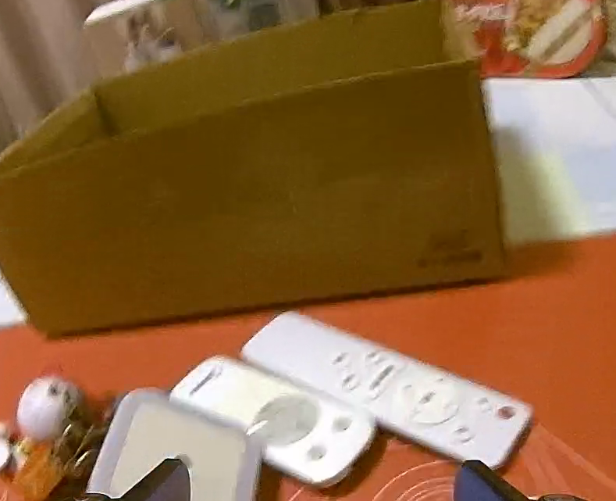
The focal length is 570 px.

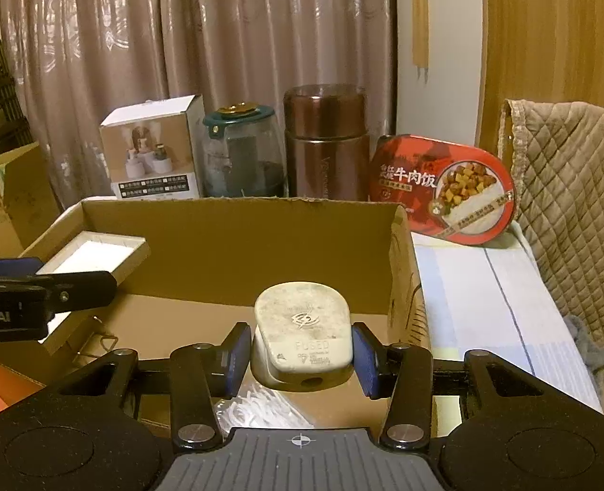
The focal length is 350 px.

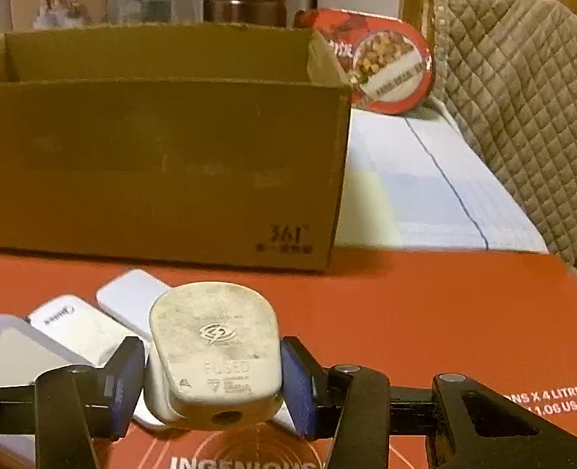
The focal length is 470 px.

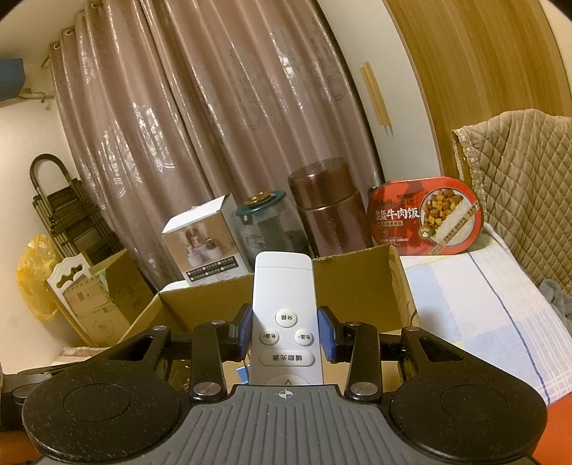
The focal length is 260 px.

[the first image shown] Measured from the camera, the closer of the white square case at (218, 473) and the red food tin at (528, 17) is the white square case.
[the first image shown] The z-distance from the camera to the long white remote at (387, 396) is 0.256 metres.
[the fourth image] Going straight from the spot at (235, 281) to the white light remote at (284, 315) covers 0.201 metres.
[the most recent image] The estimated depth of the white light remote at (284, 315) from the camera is 0.132 metres.
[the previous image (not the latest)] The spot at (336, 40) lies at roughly 0.616 metres from the camera.
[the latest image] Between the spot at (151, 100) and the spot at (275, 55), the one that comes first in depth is the spot at (275, 55).
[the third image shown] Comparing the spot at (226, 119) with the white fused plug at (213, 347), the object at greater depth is the spot at (226, 119).
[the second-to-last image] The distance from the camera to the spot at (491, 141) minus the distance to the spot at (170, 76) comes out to 0.275 metres.
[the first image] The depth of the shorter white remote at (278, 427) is 0.256 metres.
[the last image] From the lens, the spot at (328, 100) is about 1.169 metres away.
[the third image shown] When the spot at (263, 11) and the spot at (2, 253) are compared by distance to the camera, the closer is the spot at (2, 253).
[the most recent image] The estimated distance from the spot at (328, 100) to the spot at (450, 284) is 1.139 metres.
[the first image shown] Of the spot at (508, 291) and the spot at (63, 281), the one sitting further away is the spot at (63, 281).
